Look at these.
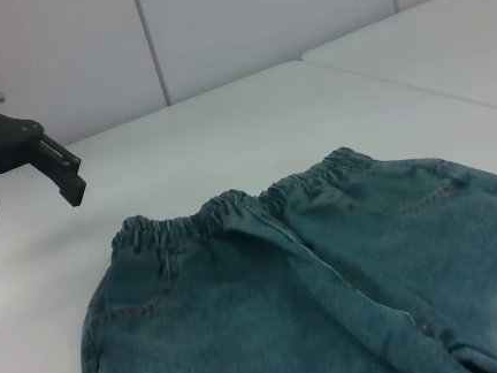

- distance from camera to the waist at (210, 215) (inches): 23.8
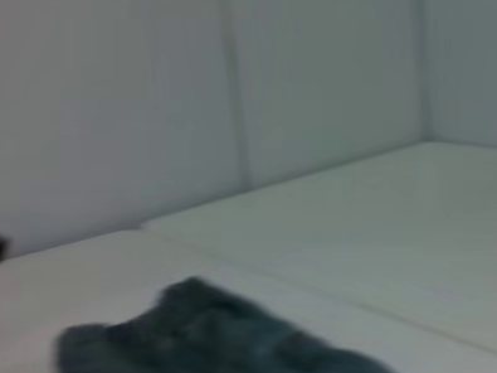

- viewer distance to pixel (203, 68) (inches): 41.3
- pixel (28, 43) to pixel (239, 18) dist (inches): 11.8
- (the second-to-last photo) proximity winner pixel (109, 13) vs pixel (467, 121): pixel (467, 121)
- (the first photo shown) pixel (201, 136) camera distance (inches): 32.3
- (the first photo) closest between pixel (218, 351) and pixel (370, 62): pixel (218, 351)
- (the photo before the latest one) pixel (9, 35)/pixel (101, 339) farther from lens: pixel (9, 35)
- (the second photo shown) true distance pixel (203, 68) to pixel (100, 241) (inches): 10.8
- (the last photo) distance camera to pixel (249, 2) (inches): 42.4
